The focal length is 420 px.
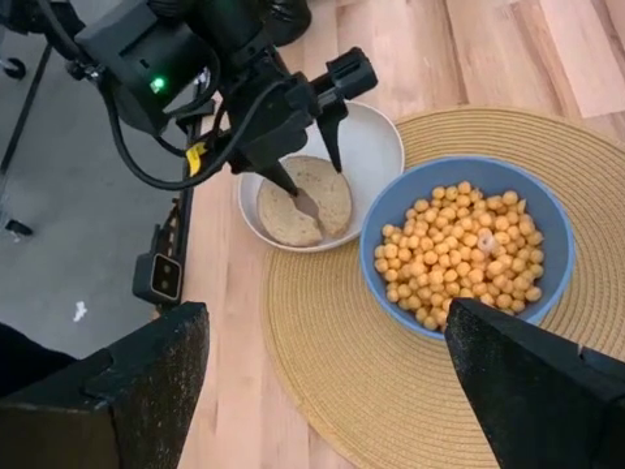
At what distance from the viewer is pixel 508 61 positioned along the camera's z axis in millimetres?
463

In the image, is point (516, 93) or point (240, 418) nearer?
point (240, 418)

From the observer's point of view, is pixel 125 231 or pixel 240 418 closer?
pixel 240 418

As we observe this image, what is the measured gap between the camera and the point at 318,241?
1.451 feet

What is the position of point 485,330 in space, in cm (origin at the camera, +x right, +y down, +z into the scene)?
(3.7, 2.1, 9.2)

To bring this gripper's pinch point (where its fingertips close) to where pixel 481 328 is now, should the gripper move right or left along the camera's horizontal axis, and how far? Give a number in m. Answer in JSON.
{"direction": "right", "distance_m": 0.032}

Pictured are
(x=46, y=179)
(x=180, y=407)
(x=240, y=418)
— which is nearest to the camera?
(x=180, y=407)

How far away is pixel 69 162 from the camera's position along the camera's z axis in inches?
78.93

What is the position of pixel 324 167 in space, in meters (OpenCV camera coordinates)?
(0.013, -0.072, 0.454)

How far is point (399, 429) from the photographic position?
35.0 cm

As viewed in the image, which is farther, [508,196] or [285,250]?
[285,250]

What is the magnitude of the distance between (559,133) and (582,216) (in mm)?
89

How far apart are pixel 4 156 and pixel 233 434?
98.34 inches

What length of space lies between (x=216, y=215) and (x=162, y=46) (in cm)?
25.5

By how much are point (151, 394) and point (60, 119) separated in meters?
2.573

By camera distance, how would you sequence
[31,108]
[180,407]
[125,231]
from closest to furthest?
[180,407]
[125,231]
[31,108]

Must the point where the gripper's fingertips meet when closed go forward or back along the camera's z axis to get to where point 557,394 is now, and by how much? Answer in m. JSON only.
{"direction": "back", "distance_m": 0.037}

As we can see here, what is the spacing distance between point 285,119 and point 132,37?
0.372 ft

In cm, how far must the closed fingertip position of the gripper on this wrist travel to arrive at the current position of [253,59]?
26.2

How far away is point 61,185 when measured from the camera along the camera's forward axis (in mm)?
1953

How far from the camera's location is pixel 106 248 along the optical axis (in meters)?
1.702

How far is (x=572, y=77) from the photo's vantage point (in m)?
0.432

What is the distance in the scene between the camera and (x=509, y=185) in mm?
349

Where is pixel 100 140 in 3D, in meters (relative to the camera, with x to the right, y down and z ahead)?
(-1.034, -0.461, 2.000)

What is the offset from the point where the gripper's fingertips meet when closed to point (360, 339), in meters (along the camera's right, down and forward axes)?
(0.038, 0.078, 0.281)

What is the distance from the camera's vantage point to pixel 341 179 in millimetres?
445

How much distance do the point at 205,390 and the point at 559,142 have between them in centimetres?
42.0
